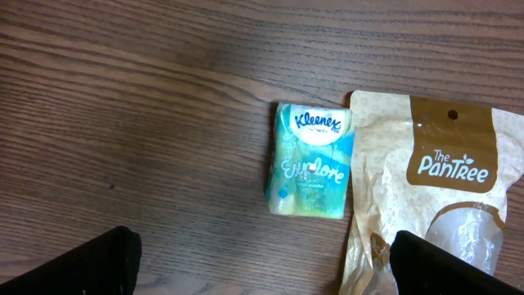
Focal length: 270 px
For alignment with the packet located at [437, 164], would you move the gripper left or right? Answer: Right.
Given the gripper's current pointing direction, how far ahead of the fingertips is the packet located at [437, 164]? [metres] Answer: 0.090m.
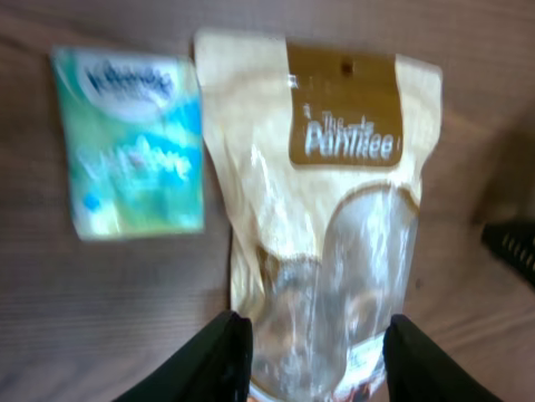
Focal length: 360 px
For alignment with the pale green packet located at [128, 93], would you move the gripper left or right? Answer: Left.
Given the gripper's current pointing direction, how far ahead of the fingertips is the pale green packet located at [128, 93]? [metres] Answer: 0.074m.
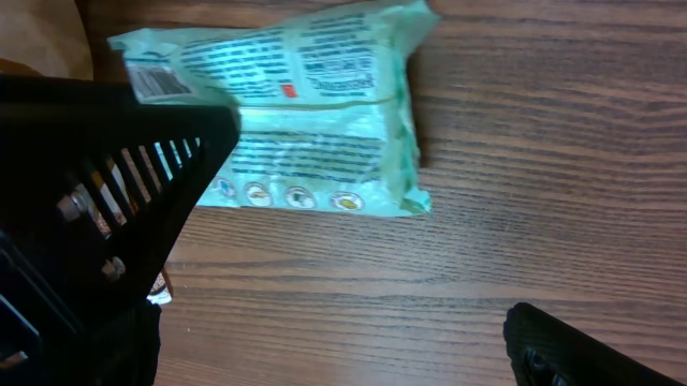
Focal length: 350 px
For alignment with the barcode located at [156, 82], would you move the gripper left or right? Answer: Left.
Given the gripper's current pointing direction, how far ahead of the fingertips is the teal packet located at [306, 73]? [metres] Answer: 0.043m.
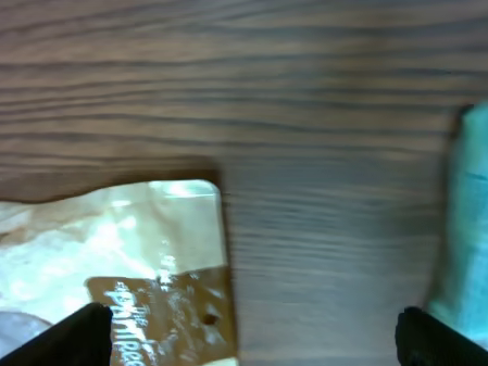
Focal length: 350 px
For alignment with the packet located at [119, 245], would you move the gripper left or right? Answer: Left.
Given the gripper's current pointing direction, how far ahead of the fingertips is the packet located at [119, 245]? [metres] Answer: 0.074m.
